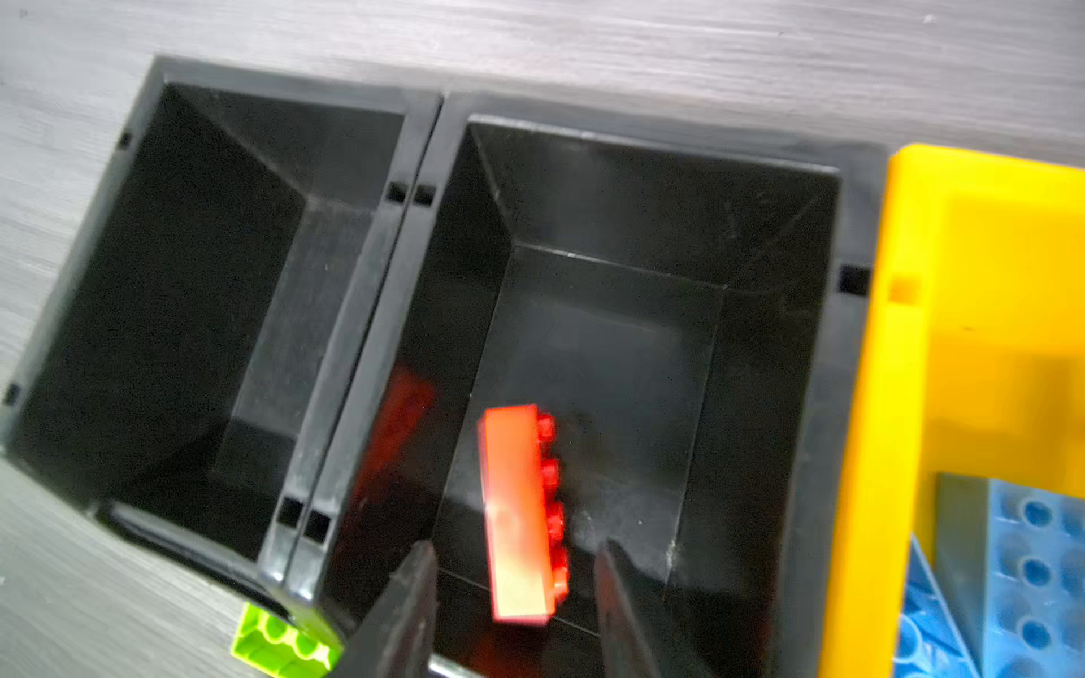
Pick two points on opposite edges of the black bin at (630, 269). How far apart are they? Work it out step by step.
Physical size ≈ 11.4 cm
Opposite edges: (358, 364), (844, 432)
Size in the image = sqrt((844 - 358)^2 + (432 - 364)^2) = 491 px
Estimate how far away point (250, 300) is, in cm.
19.0
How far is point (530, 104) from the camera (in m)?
0.111
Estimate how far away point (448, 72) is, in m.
0.218
